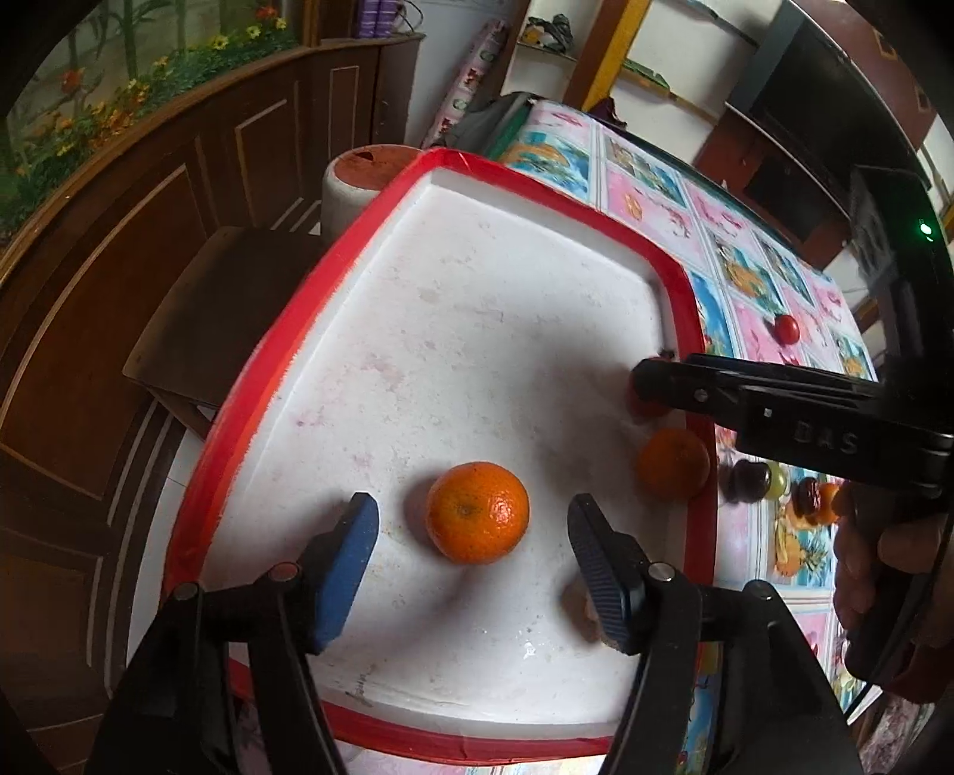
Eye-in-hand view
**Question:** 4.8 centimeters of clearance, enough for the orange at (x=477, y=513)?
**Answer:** Yes

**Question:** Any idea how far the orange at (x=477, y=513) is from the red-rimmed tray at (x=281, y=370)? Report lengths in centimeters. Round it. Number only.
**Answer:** 9

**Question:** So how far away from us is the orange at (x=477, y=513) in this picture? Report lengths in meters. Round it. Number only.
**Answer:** 0.11

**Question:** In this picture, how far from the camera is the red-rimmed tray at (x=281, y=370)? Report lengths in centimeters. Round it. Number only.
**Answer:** 13

